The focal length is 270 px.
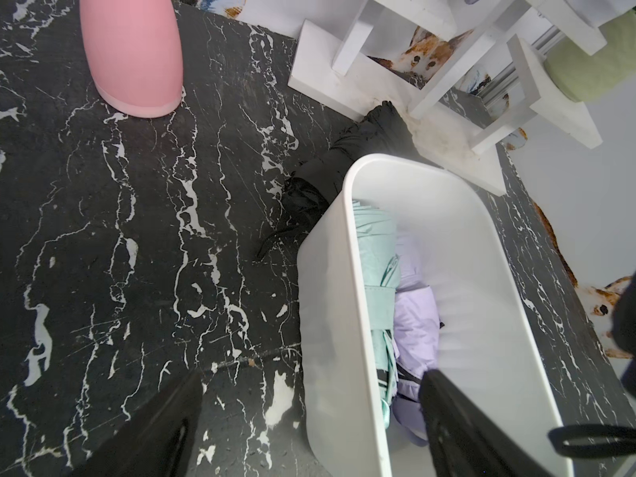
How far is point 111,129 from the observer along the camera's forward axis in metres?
0.26

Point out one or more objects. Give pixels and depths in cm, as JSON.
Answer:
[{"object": "white stand", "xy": [352, 86], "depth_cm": 43.0}]

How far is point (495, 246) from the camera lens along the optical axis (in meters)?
0.24

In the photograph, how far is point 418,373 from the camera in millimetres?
260

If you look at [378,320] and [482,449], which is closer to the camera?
[482,449]

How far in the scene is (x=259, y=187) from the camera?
0.31 meters

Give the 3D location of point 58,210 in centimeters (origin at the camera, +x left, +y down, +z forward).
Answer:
(21.9, -2.2, 21.9)

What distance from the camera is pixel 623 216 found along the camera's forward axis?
1.730ft

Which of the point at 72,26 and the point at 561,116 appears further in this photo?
the point at 561,116

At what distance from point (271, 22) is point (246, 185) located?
30.2cm

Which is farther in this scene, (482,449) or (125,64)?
(125,64)

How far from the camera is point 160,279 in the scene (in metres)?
0.23

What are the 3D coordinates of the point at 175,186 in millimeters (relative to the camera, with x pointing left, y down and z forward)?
(146, -50, 269)

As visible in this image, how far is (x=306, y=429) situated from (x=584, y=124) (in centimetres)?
54.0

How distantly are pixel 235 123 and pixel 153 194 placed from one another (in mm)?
130

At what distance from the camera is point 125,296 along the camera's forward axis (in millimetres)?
220

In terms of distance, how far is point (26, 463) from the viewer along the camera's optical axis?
0.17 meters

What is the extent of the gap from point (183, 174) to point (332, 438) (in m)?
0.26
